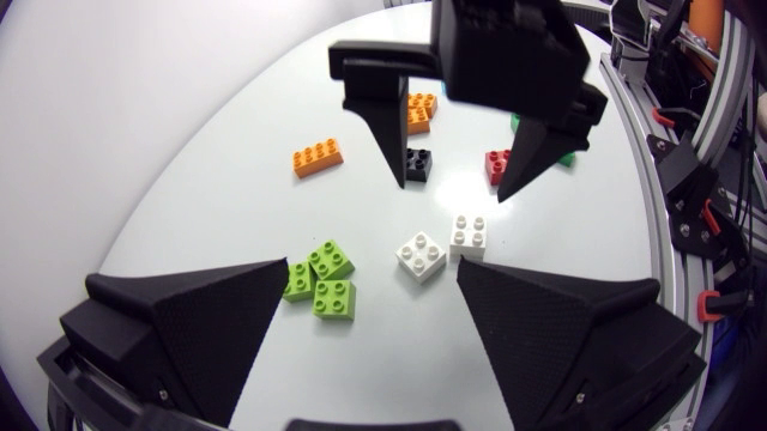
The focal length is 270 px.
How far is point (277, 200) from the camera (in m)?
0.336
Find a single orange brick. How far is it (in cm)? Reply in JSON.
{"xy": [319, 156], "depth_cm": 33.5}
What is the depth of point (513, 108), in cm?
7.2
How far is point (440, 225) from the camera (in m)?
0.254
